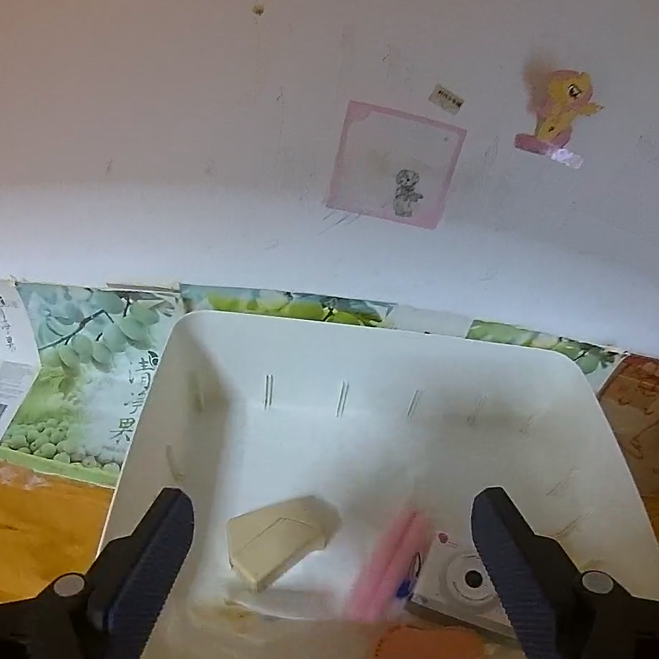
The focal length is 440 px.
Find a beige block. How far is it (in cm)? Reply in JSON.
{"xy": [281, 541], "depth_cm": 25.3}
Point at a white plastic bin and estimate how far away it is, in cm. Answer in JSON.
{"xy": [599, 416], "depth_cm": 28.0}
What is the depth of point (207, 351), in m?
0.318
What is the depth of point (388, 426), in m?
0.360
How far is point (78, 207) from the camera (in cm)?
25.4
